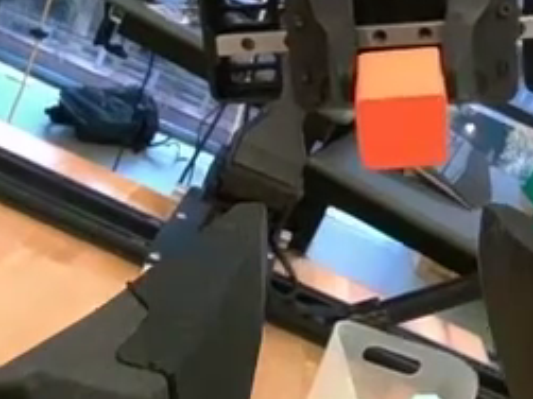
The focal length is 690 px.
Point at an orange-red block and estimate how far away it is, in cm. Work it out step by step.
Pixel: (402, 92)
Edge pixels: (355, 111), (446, 106)
Size in the image = sqrt((446 - 355)^2 + (111 - 106)^2) = 91 px
True size: about 3.1 cm
Depth = focal length * true size / size in the image = 690 * 3.1 / 91 = 23.5 cm
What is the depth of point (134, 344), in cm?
6.3
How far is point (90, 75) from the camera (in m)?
3.335
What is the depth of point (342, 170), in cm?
105.5
